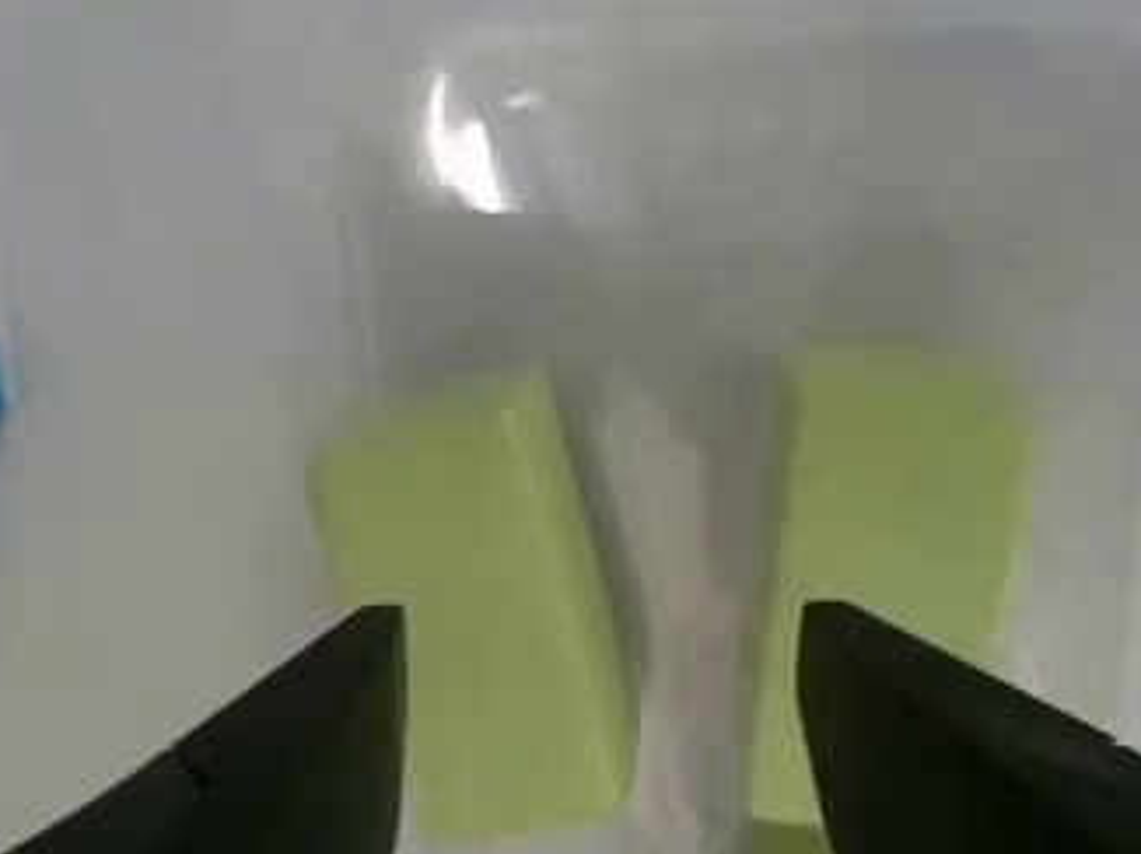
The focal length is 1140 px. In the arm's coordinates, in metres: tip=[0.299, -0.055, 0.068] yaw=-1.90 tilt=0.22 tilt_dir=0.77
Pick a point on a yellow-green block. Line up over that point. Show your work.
Yellow-green block: pixel (446, 498)
Spot straight below the gripper: (685, 469)
Error right in the picture ≈ -0.029 m
Error up in the picture ≈ 0.004 m
Picture right, in the arm's axes = (cos(yaw), sin(yaw)) = (cos(-1.90), sin(-1.90)) = (-0.323, -0.946)
Picture up, in the arm's axes = (-sin(yaw), cos(yaw)) = (0.946, -0.323)
Move = error right × picture right + error up × picture up = -0.029 × (-0.323, -0.946) + 0.004 × (0.946, -0.323) = (0.013, 0.026) m
New position = tip + move = (0.299, -0.055) + (0.013, 0.026) = (0.312, -0.029) m
Distance to move = √(0.013² + 0.026²) = 0.029 m
Lined up before moving (within 0.02 m)? 0.029 ≥ 0.02, so no
